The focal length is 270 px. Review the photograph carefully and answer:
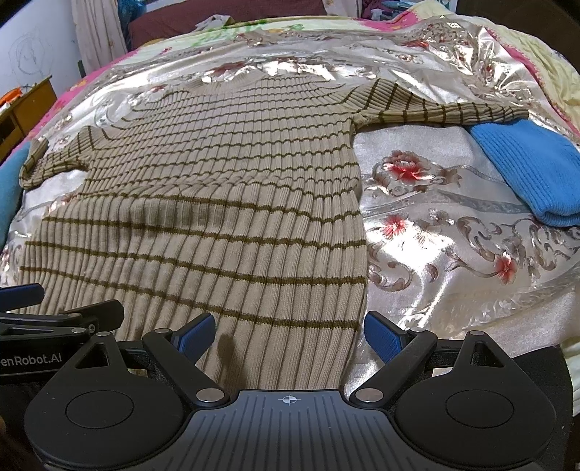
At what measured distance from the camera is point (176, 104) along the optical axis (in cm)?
39.7

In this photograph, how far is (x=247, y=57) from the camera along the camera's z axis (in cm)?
55.6

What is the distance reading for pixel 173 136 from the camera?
33.5cm

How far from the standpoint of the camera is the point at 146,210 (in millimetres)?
199

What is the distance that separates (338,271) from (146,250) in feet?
0.492

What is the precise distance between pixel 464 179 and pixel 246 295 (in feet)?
0.802

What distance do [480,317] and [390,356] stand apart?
0.382 feet

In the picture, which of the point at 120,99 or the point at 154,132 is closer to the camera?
the point at 154,132

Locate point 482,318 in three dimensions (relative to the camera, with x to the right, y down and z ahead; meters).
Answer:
(0.142, 0.059, 0.156)

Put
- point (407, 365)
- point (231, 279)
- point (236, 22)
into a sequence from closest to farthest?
point (407, 365)
point (231, 279)
point (236, 22)

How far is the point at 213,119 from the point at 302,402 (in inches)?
14.88

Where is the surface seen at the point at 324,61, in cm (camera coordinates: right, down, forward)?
(7.1, -37.0, 48.8)

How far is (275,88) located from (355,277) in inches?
14.26

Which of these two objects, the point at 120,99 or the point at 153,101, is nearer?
the point at 153,101

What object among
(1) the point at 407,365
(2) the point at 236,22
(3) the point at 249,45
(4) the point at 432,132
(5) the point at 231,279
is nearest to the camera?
(1) the point at 407,365

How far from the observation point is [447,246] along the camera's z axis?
0.599ft

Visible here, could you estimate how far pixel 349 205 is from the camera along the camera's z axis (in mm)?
209

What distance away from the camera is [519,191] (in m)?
0.234

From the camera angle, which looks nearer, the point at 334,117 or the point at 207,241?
the point at 207,241

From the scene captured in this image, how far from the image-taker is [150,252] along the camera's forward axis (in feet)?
0.645

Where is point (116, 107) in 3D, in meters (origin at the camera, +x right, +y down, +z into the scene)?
(-0.377, -0.286, 0.455)

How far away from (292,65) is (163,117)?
272mm

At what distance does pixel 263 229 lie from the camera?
7.81 inches
